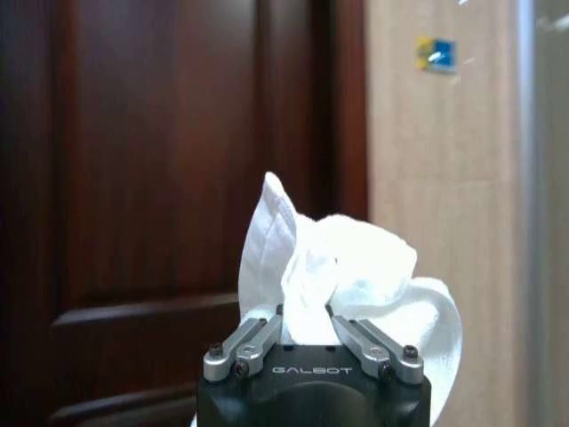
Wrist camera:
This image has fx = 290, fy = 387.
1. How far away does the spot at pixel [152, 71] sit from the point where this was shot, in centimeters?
62.1 cm
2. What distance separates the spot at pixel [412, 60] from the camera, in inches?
28.7 in
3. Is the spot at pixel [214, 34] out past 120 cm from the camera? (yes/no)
no
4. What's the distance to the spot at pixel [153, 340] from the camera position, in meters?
0.620 m
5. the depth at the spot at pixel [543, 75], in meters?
0.807 m
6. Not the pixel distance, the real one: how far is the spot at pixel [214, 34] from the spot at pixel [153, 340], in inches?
20.8 in
